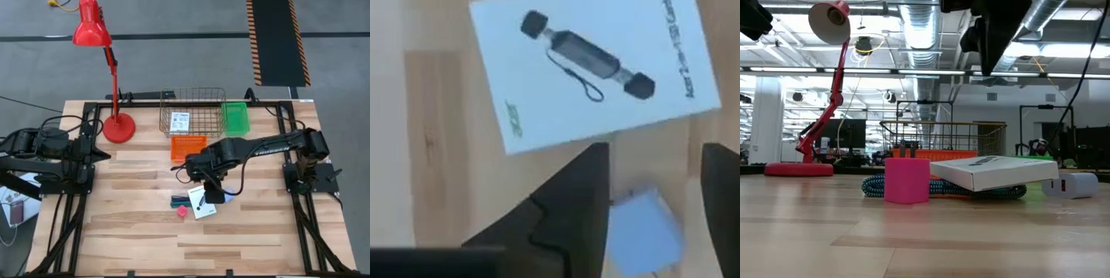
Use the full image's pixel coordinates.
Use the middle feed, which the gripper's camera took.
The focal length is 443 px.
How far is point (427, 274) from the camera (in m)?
0.036
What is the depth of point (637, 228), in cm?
24.6
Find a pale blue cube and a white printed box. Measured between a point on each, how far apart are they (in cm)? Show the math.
Pale blue cube: at (641, 230), depth ≈ 24.6 cm
White printed box: at (592, 47), depth ≈ 22.0 cm
Gap in the image plane ≈ 10.3 cm
Depth gap = 24.6 − 22.0 = 2.6 cm
Total distance = √(gap in the image plane² + depth gap²) = √(10.3² + 2.6²) = 10.6 cm
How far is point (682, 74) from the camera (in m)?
0.213
